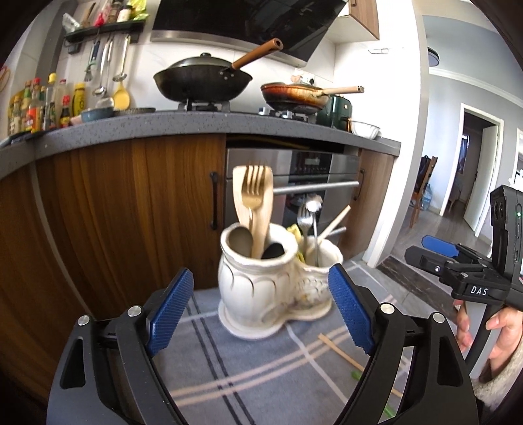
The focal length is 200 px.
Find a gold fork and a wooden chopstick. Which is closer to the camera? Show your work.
Gold fork: pixel (255, 173), depth: about 23.6 cm
Wooden chopstick: pixel (322, 337), depth: about 26.1 cm
Comparison: 23.6 < 26.1
Answer: gold fork
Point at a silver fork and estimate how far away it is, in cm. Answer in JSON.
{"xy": [306, 217], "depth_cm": 30.1}
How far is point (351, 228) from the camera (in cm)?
96.0
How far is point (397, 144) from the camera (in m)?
0.92
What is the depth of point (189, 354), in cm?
21.5
